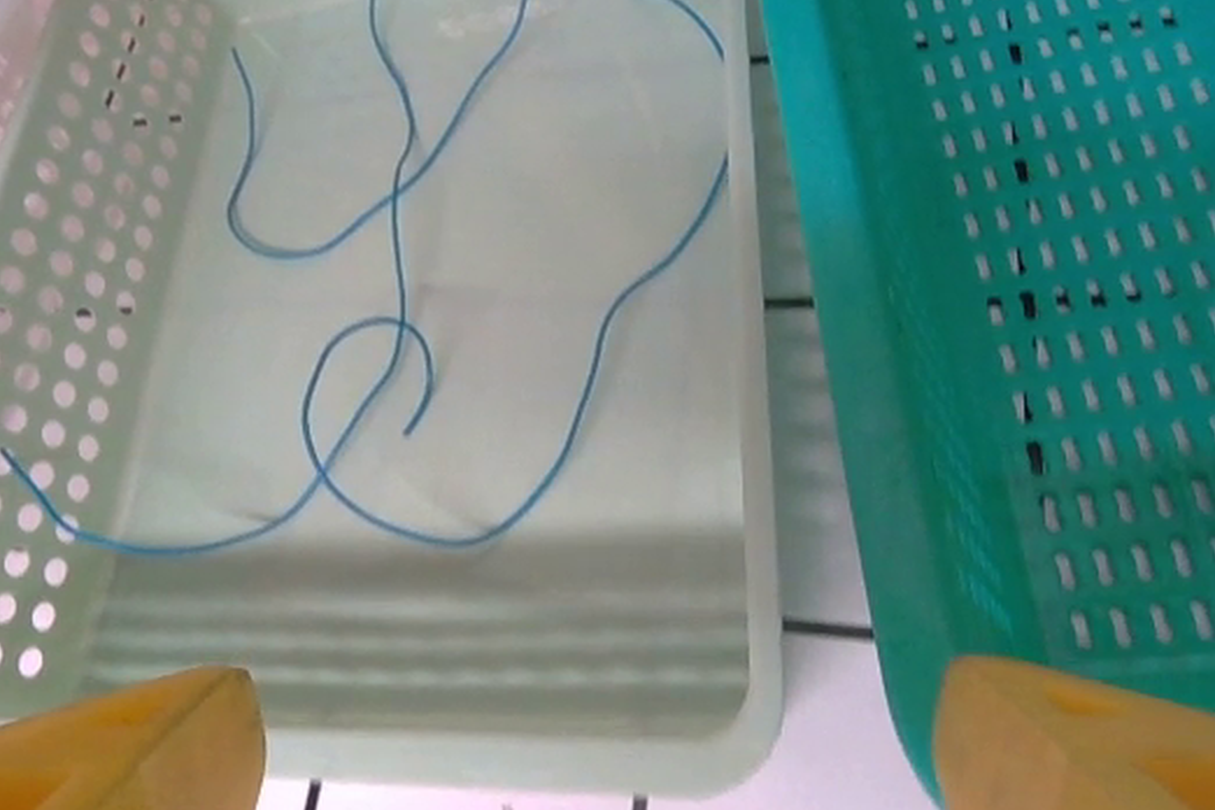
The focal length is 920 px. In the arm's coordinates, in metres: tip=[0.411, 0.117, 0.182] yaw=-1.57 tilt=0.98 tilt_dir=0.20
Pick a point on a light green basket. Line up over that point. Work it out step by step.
Light green basket: pixel (594, 652)
Spot straight below the gripper: (734, 776)
Error right in the picture ≈ -0.049 m
Error up in the picture ≈ 0.040 m
Picture right, in the arm's axes = (cos(yaw), sin(yaw)) = (cos(-1.57), sin(-1.57)) = (0.001, -1.000)
Picture up, in the arm's axes = (-sin(yaw), cos(yaw)) = (1.000, 0.001)
Move = error right × picture right + error up × picture up = -0.049 × (0.001, -1.000) + 0.040 × (1.000, 0.001) = (0.040, 0.049) m
Target = tip + move = (0.411, 0.117) + (0.040, 0.049) = (0.451, 0.166) m
Length of the move = √(0.040² + 0.049²) = 0.063 m
Lined up to begin with (within 0.02 m)? 0.063 ≥ 0.02, so no
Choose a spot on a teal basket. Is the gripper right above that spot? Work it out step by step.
Teal basket: pixel (1046, 12)
Spot straight below the gripper: (734, 776)
Error right in the picture ≈ 0.114 m
Error up in the picture ≈ 0.233 m
Picture right, in the arm's axes = (cos(yaw), sin(yaw)) = (cos(-1.57), sin(-1.57)) = (0.001, -1.000)
Picture up, in the arm's axes = (-sin(yaw), cos(yaw)) = (1.000, 0.001)
Move = error right × picture right + error up × picture up = 0.114 × (0.001, -1.000) + 0.233 × (1.000, 0.001) = (0.233, -0.114) m
Target = tip + move = (0.411, 0.117) + (0.233, -0.114) = (0.644, 0.003) m
Length of the move = √(0.233² + (-0.114)²) = 0.259 m
Lined up (within 0.02 m)? 0.259 ≥ 0.02, so no
